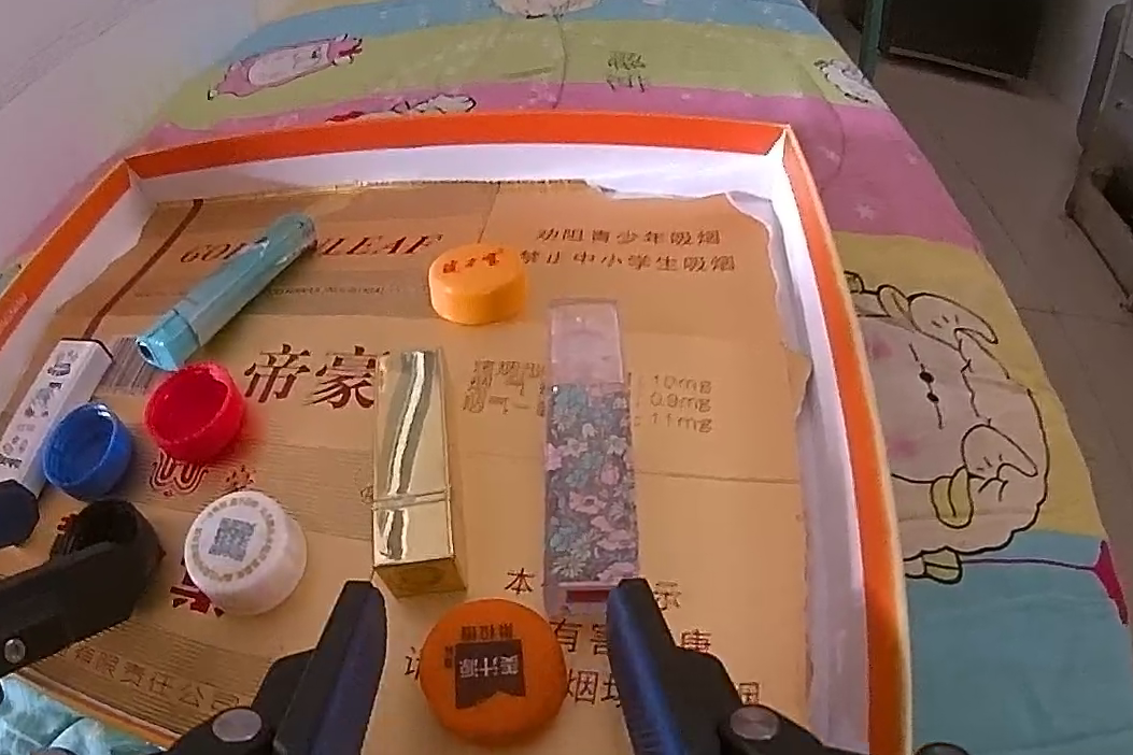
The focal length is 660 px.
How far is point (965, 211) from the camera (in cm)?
104.3
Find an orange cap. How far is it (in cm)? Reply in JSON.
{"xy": [495, 673], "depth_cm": 12.2}
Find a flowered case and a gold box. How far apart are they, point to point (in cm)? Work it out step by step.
Flowered case: at (590, 453), depth ≈ 14.2 cm
Gold box: at (414, 469), depth ≈ 14.7 cm
Gap in the image plane ≈ 3.9 cm
Depth gap = 14.7 - 14.2 = 0.5 cm
Distance = √(gap in the image plane² + depth gap²) = √(3.9² + 0.5²) = 3.9 cm
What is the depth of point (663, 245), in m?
0.214
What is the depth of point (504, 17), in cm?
40.6
